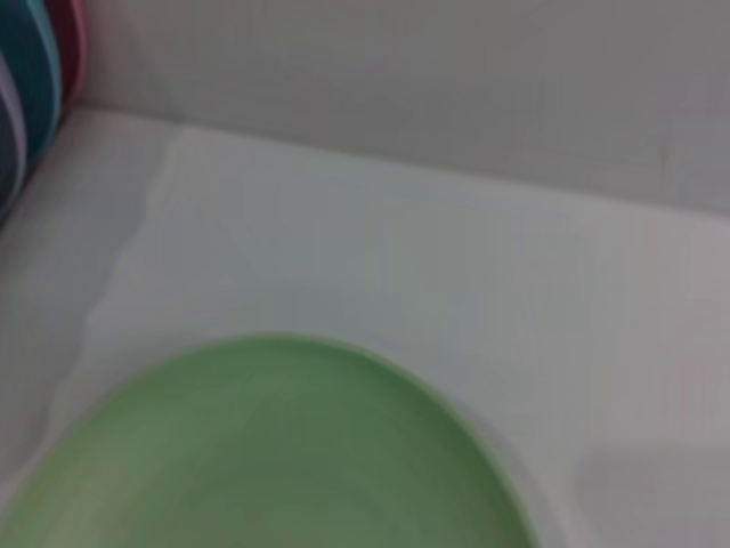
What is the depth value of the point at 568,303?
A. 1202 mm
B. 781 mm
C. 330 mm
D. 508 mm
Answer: C. 330 mm
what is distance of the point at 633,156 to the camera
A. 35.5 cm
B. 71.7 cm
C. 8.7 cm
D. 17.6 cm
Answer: A. 35.5 cm
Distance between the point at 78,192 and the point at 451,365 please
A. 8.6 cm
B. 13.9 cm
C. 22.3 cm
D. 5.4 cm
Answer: C. 22.3 cm
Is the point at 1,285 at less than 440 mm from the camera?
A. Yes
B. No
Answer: A. Yes
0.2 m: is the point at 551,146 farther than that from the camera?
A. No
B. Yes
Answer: B. Yes
